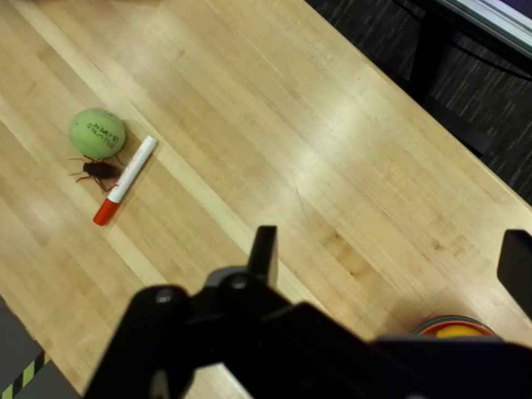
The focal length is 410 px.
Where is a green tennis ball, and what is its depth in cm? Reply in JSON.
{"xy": [96, 131], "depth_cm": 49.9}
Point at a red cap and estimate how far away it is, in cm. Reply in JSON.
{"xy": [106, 211], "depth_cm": 53.9}
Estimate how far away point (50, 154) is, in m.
0.575
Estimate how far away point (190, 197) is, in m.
0.540
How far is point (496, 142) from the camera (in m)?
1.409
